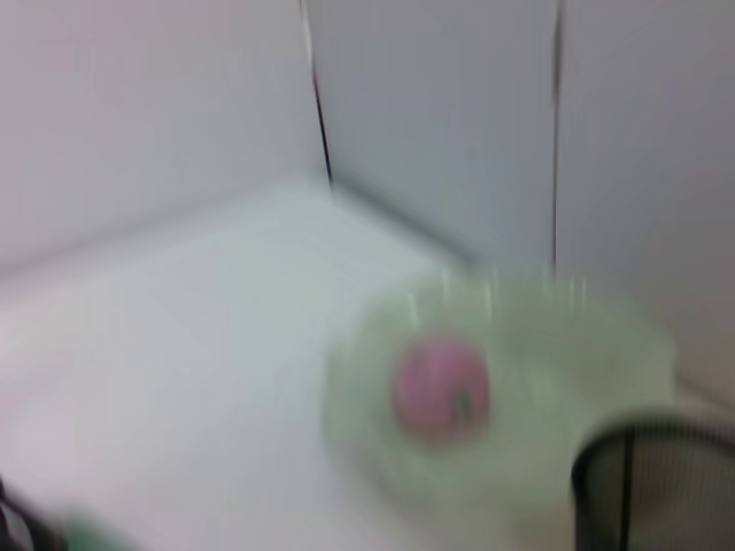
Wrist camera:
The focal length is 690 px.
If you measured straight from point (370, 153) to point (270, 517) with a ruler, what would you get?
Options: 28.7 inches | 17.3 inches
17.3 inches
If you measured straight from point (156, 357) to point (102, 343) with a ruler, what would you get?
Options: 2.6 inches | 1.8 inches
2.6 inches
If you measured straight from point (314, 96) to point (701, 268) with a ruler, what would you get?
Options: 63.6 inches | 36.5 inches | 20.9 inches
20.9 inches
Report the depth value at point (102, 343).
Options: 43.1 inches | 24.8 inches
24.8 inches
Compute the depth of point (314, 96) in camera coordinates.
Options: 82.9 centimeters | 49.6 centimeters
82.9 centimeters
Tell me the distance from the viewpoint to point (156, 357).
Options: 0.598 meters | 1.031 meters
0.598 meters
